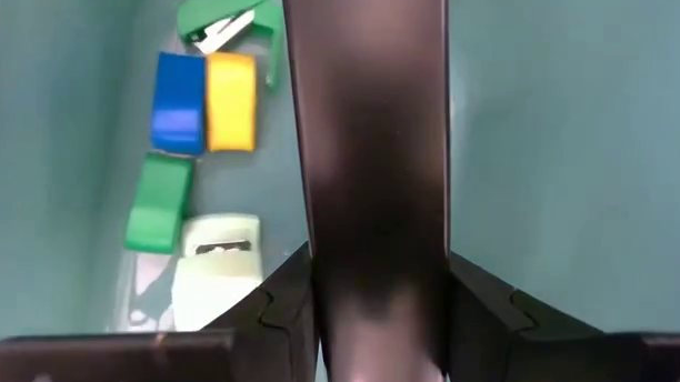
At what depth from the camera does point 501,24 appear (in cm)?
19.9

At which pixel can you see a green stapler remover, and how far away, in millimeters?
(231, 21), 156 millimeters

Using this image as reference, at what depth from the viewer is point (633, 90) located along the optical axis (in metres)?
0.236

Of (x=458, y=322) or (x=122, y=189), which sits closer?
(x=458, y=322)

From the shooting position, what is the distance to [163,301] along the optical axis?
16.4 cm

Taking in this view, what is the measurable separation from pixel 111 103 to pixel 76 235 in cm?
5.8

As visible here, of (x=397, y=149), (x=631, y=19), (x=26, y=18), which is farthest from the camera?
(x=631, y=19)

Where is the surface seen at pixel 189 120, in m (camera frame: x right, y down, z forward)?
(-0.061, -0.029, 0.145)

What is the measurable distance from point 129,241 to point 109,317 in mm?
39

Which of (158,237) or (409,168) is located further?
(158,237)

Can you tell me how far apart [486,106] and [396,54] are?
15.6 cm

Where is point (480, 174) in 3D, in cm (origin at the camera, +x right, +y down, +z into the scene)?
(8.1, -0.9, 20.7)

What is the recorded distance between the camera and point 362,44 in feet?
0.214

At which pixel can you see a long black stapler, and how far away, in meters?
(370, 156), 0.070 meters

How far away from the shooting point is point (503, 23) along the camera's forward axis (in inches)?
7.84

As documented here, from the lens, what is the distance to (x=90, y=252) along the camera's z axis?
152 mm

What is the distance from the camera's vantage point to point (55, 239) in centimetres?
14.8

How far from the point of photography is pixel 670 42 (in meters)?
0.241

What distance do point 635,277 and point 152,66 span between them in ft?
1.100
